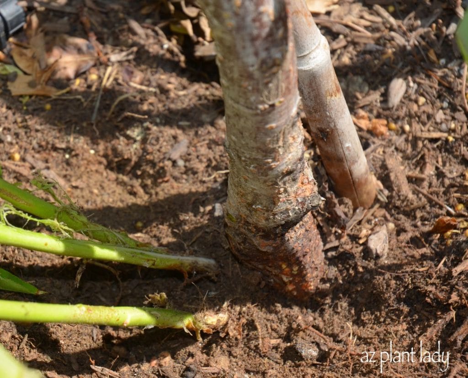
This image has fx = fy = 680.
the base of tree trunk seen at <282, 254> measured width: 56 mm
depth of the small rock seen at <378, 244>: 384 mm
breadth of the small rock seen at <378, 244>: 12 mm
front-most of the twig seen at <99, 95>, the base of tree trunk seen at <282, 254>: the base of tree trunk
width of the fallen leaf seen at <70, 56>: 30 mm
